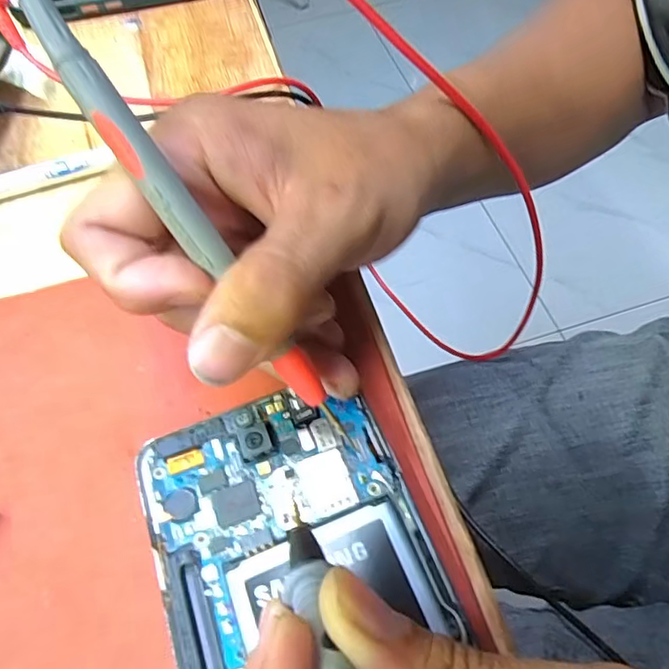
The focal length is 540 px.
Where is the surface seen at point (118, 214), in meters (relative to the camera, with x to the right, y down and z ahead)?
(-0.058, -0.032, 0.148)

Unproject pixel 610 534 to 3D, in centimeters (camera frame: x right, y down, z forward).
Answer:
(16.5, 12.0, 31.7)

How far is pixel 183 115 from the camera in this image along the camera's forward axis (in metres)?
0.148

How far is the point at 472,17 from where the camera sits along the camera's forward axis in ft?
6.054

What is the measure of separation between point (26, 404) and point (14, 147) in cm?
15.7

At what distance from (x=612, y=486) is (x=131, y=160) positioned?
0.306 metres

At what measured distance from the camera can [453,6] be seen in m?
1.790

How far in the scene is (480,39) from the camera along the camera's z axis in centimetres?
192.0

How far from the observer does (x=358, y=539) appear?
0.157m

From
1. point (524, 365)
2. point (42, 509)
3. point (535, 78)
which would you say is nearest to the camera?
point (42, 509)

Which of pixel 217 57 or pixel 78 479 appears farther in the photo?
pixel 217 57

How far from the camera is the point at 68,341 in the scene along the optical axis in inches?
8.26

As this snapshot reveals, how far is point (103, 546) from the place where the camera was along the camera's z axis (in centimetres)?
16.9

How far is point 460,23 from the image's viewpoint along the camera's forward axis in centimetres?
184.5

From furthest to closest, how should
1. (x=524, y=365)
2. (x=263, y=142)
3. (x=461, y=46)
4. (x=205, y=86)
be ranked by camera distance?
(x=461, y=46) → (x=524, y=365) → (x=205, y=86) → (x=263, y=142)

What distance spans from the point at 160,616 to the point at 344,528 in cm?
5.9

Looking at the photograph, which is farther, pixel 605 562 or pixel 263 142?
pixel 605 562

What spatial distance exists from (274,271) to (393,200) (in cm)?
4.9

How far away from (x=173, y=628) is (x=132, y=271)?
100mm

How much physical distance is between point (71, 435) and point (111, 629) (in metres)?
0.066

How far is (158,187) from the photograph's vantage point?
139mm

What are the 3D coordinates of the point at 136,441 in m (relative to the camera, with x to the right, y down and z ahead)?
(-0.068, 0.037, 0.187)

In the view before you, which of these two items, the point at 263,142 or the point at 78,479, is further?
the point at 78,479
